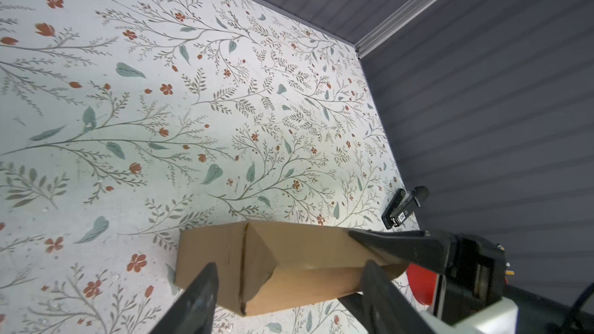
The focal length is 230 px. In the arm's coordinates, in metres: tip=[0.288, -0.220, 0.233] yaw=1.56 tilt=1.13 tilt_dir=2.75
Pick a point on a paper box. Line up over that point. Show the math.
Paper box: at (283, 264)
Going straight down, the gripper lands at: (162, 281)
Gap right in the picture ≈ 0.017 m
Gap up in the picture ≈ 0.005 m
Picture right, in the arm's axes = (cos(yaw), sin(yaw)) = (cos(1.56), sin(1.56)) = (0.011, 1.000)
Picture up, in the arm's axes = (-sin(yaw), cos(yaw)) = (-1.000, 0.011)
Move = gap right * picture right + gap up * picture up = 0.017 * (0.011, 1.000) + 0.005 * (-1.000, 0.011) = (-0.005, 0.017) m
Goal = tip + move = (0.288, -0.220) + (-0.005, 0.017) = (0.283, -0.203) m
Distance to move = sqrt((-0.005)^2 + 0.017^2) = 0.018 m
Lined up before the move (within 0.02 m)? 0.018 < 0.02, so yes
